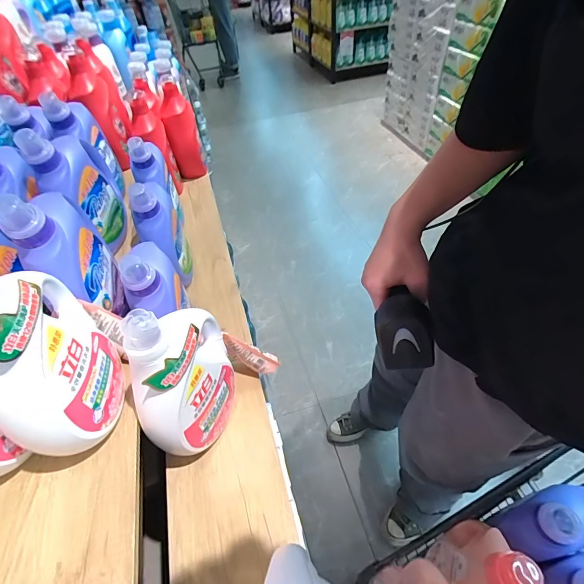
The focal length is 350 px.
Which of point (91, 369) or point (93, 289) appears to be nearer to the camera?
point (91, 369)

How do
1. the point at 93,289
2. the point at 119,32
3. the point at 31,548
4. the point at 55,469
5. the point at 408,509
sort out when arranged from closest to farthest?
the point at 31,548 < the point at 55,469 < the point at 93,289 < the point at 408,509 < the point at 119,32

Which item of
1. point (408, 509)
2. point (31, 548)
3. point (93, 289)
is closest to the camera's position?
point (31, 548)

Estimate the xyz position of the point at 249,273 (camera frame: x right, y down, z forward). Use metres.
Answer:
(-0.266, -0.113, 2.189)

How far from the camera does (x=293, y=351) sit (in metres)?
1.757

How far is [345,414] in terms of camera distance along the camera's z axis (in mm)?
1449

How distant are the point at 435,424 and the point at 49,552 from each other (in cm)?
63.1

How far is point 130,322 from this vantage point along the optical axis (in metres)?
0.463

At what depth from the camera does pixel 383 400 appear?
116.2cm

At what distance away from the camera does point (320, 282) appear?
2129mm

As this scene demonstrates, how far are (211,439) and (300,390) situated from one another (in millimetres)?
992

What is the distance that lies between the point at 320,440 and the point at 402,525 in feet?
1.308

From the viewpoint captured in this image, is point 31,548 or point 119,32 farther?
point 119,32

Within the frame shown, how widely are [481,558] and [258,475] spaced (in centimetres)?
39.0

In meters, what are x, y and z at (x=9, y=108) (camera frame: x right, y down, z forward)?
(-0.677, -0.439, 0.848)

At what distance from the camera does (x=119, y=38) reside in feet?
5.672

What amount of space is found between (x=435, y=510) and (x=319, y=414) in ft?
1.763

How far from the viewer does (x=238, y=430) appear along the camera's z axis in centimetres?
69.7

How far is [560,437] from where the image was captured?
0.360 meters

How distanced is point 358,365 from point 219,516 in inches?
44.75

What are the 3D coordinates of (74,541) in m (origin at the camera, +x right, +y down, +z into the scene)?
(-0.288, 0.329, 0.468)

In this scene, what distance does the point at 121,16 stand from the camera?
196.4cm

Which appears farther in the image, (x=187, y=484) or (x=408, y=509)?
(x=408, y=509)
